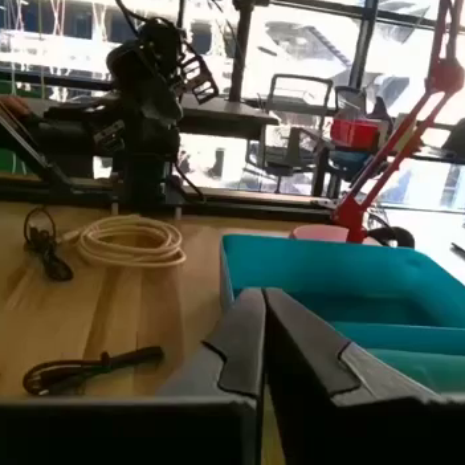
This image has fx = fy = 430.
How far must I push the gripper forward so the fingertips line up with the teal bin @ (449,374)?
=> 159 millimetres
What planar move lines the claw up with the teal bin @ (449,374), no forward motion?
=> 151 millimetres to the right / 152 millimetres down
